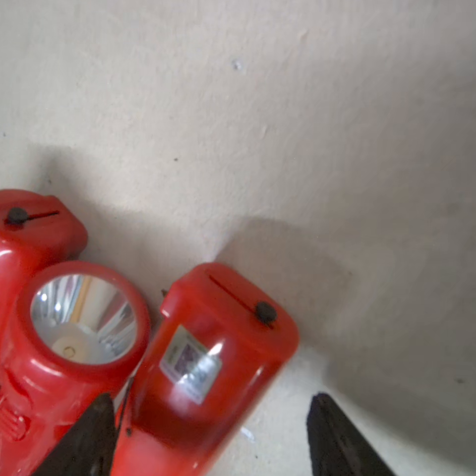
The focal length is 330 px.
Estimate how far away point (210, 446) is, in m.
0.092
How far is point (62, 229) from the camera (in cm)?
12.8
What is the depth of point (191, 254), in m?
0.120
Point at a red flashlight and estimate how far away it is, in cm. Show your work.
Position in the image: (223, 345)
Edge pixels: (136, 375), (228, 440)
Size in pixels = √((228 - 136)² + (440 - 375)²) = 113 px
Actual size ≈ 3.1 cm
Depth = focal length · actual size / size in pixels = 330 · 3.1 / 113 = 9.1 cm
